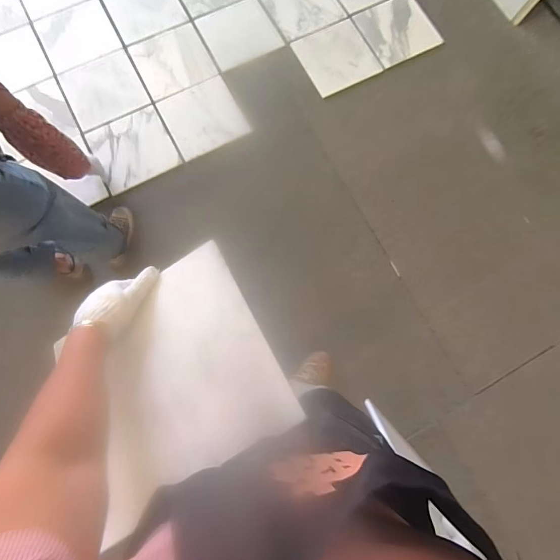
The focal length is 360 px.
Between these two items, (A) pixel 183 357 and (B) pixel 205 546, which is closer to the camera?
(B) pixel 205 546

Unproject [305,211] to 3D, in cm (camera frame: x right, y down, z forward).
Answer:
(10.6, -27.8, 144.1)

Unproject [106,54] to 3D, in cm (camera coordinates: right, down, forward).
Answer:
(-69.0, -90.2, 140.9)

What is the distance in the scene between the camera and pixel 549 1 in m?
1.369

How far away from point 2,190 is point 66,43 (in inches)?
47.20

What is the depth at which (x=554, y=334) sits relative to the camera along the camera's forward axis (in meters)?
1.484

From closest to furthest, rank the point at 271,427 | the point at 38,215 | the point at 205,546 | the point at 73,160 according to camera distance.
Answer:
the point at 205,546
the point at 271,427
the point at 38,215
the point at 73,160

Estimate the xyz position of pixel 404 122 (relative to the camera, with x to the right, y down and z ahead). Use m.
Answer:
(0.552, -0.700, 1.553)

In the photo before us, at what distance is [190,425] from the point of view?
0.452 m

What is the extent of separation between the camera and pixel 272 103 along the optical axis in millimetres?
1416

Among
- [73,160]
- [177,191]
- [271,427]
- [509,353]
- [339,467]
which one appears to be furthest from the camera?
[509,353]

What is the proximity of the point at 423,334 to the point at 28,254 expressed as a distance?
1.342m

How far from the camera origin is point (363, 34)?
1.484m

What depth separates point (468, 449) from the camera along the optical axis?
5.973 feet

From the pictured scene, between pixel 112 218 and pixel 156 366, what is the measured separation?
93.3 centimetres

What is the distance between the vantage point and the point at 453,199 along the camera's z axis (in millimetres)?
1568

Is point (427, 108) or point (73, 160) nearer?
point (73, 160)

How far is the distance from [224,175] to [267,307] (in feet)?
1.851

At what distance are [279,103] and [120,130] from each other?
2.065ft

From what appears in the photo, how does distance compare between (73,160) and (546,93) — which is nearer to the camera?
(73,160)

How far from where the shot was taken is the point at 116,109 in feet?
4.562

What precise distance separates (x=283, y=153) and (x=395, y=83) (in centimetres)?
59.1

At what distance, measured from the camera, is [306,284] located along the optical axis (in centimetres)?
145.9
